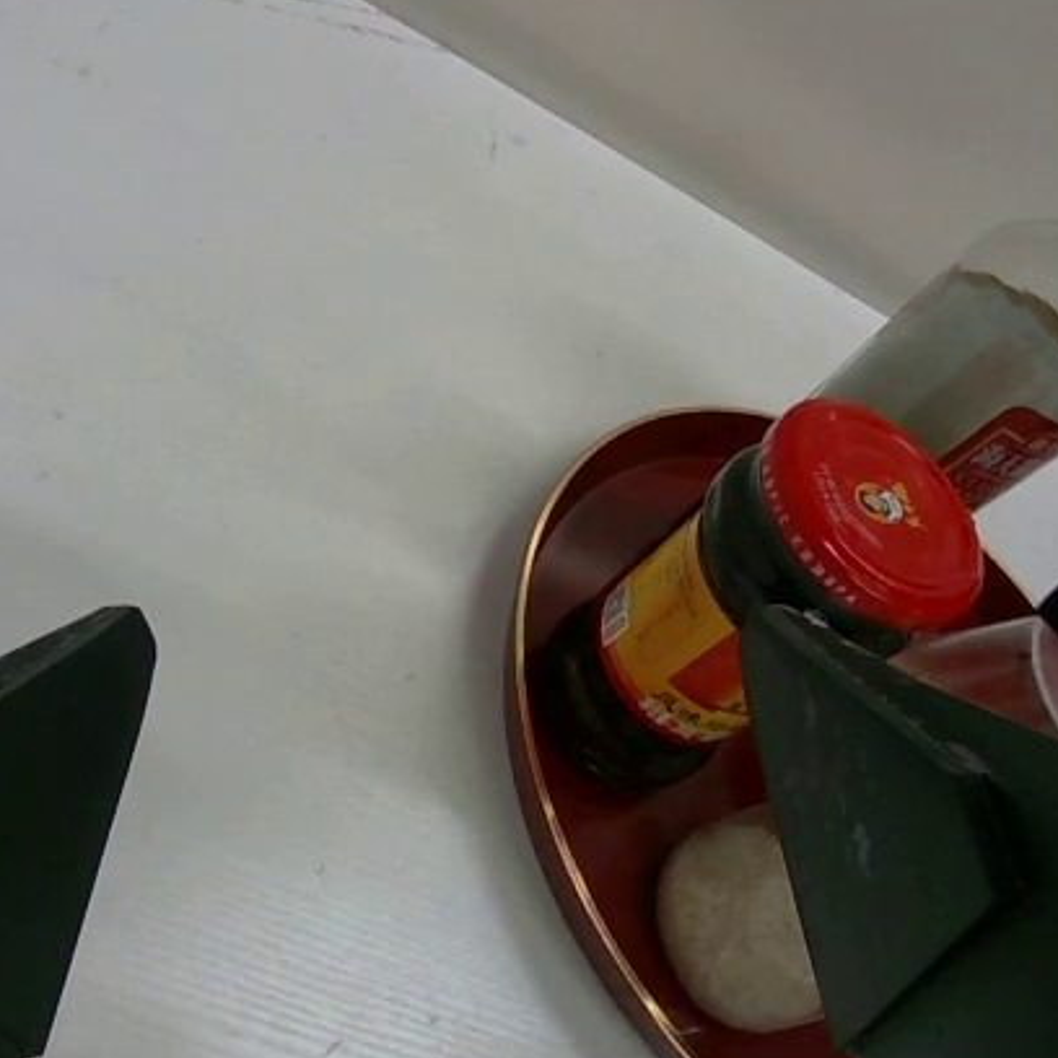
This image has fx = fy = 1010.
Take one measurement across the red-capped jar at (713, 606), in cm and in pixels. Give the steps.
True span ≈ 14.1 cm
Opposite edges: (543, 707), (943, 472)
Span in the image = sqrt((943 - 543)^2 + (707 - 472)^2) = 464 px
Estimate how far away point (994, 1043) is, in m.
0.079
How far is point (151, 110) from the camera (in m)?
0.421
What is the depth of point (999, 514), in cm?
54.4
